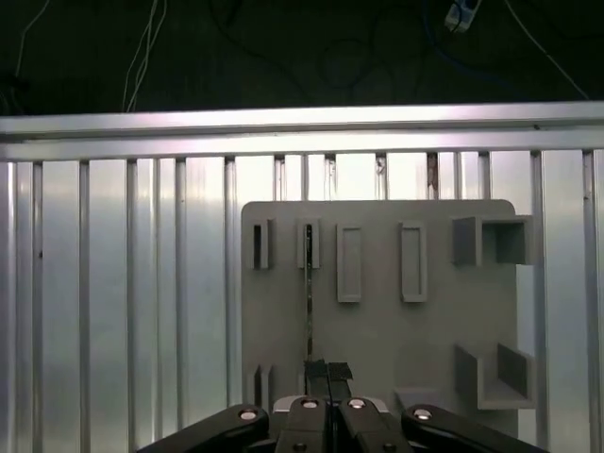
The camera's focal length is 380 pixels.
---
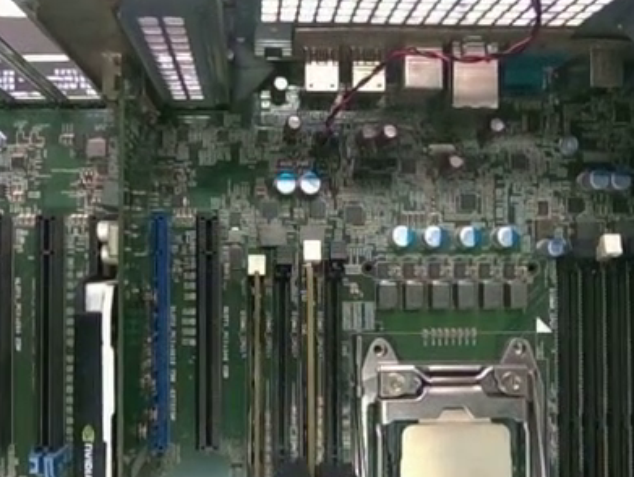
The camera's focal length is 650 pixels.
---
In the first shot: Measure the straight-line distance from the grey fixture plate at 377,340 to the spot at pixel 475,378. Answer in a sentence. The straight-line distance between the grey fixture plate at 377,340 and the spot at pixel 475,378 is 6.9 cm.
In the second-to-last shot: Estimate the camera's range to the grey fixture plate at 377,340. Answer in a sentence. The grey fixture plate at 377,340 has a depth from the camera of 28.1 cm.
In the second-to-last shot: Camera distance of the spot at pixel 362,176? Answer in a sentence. The spot at pixel 362,176 is at a depth of 29.3 cm.
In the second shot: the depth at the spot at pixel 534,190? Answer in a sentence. As far as I can tell, the spot at pixel 534,190 is 26.6 cm from the camera.
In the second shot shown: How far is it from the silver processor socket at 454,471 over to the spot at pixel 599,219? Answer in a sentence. The direct distance between the silver processor socket at 454,471 and the spot at pixel 599,219 works out to 11.6 cm.
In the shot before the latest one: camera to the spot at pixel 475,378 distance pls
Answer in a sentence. The spot at pixel 475,378 appears at a camera distance of 24.5 cm.
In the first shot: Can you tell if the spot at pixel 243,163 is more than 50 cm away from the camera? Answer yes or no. No.
